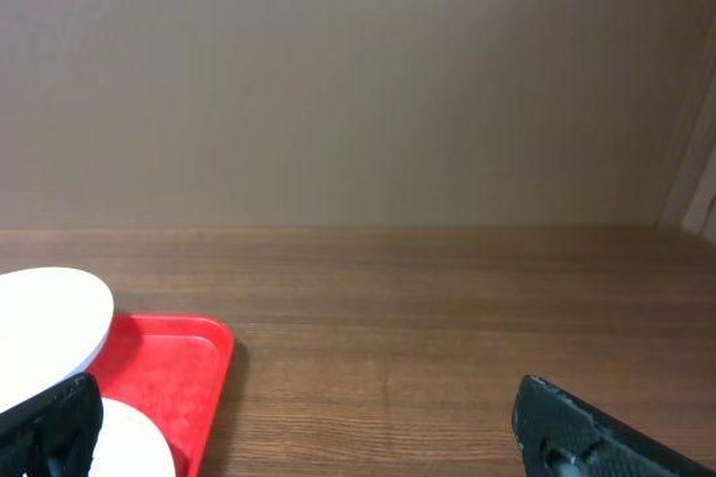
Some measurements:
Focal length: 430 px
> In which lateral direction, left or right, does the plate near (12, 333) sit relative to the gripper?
Left.
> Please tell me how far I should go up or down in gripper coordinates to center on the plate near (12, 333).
Down 17.1 cm.
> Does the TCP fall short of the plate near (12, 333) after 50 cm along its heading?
Nope.
